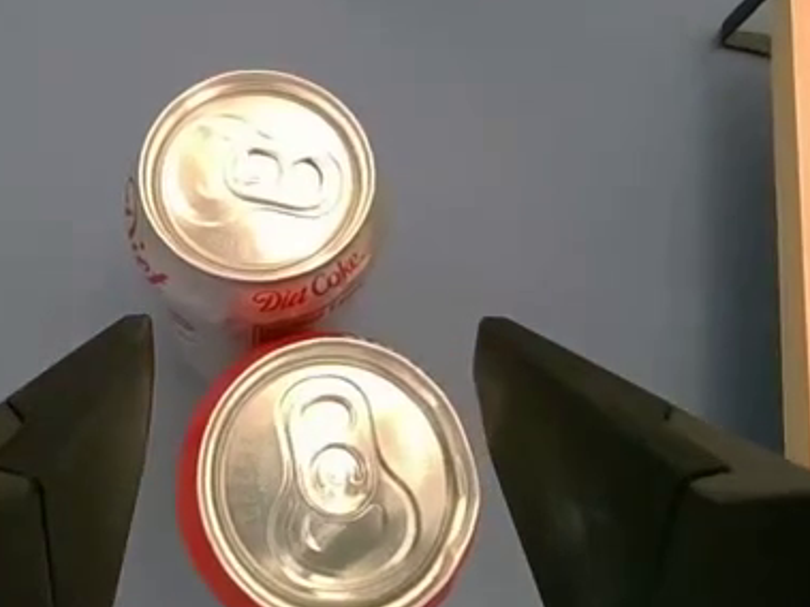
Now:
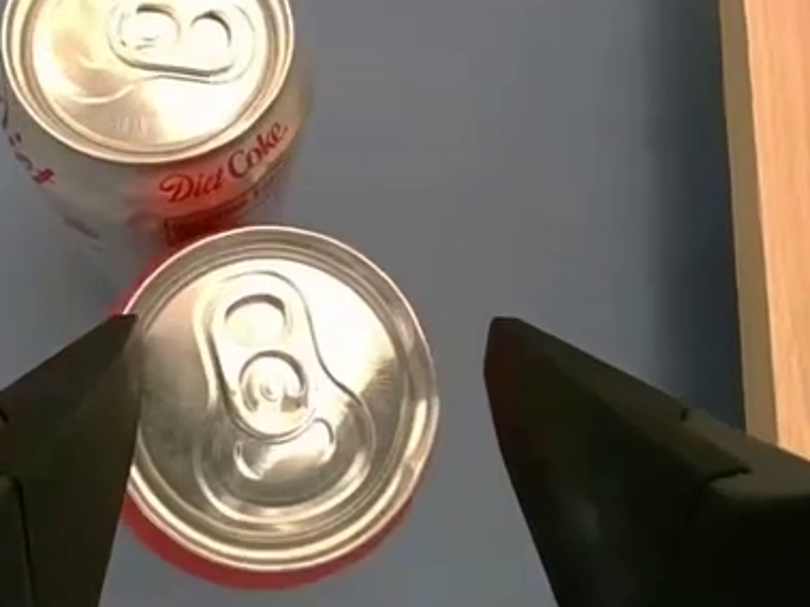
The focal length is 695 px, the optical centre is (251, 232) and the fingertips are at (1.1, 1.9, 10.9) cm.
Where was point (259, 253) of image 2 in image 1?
[333, 360]
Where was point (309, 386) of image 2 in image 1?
[368, 476]
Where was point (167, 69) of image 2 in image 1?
[268, 203]
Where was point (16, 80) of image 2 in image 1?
[146, 200]
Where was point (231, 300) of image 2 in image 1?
[307, 397]
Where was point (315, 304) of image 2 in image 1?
[377, 408]
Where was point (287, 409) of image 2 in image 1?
[349, 494]
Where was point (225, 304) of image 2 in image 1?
[301, 400]
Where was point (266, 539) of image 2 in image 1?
[325, 605]
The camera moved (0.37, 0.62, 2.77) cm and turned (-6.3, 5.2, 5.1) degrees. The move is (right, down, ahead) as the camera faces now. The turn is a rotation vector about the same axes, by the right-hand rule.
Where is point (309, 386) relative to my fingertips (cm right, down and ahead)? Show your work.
Match in image 1: (368, 476)
Lens distortion: small
With the camera's turn undone = (368, 476) rotated by (6.3, -5.2, -5.1) degrees = (318, 383)
Disparity in x = 318 - 309 = 9 px, too small to triangulate
Estimated depth ≈ 10.8 cm
Right of the camera = (x - centre x) * depth / focal length = (309 - 251) * 10.8 / 695 = 0.9 cm
Down from the camera = (y - centre y) * depth / focal length = (386 - 232) * 10.8 / 695 = 2.4 cm
From the fingertips = (right, down, depth) - fingertips = (0.9, 2.4, 10.8) - (1.1, 1.9, 10.9) = (-0.2, 0.5, -0.1) cm
If I closed now, would that point be between the fingertips? yes
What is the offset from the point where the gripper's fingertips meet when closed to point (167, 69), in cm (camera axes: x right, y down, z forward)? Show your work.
Match in image 1: (268, 203)
Lens distortion: small
With the camera's turn undone = (268, 203) rotated by (6.3, -5.2, -5.1) degrees = (199, 127)
Disparity in y = 127 - 69 = 58 px
Pixels from centre = 127 - 232 = -105 px
Depth = (focal length * move down - pixels from centre * move ahead) / disparity = (695 * 0.62 - (-105) * 2.77) / 58 = (430.9 - (-290.85)) / 58 = 721.75 / 58 = 12.4 cm
Right of the camera = (x - centre x) * depth / focal length = (167 - 251) * 12.4 / 695 = -1.5 cm
Down from the camera = (y - centre y) * depth / focal length = (69 - 232) * 12.4 / 695 = -2.9 cm
From the fingertips = (right, down, depth) - fingertips = (-1.5, -2.9, 12.4) - (1.1, 1.9, 10.9) = (-2.6, -4.8, 1.5) cm
If I closed now, would that point be between the fingertips? no
